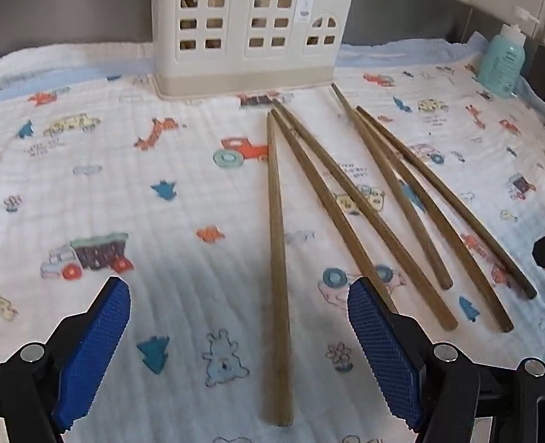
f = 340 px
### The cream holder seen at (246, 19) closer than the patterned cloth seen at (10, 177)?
no

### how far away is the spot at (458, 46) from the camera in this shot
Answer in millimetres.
The spot at (458, 46) sits about 529 millimetres away.

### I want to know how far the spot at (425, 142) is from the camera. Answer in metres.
Roughly 0.306 metres.

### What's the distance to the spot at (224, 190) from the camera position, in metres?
About 0.223 metres.

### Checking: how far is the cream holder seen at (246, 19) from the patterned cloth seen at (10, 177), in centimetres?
Just about 22.9 centimetres.

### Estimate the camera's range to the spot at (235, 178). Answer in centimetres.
Looks like 23.2 centimetres.

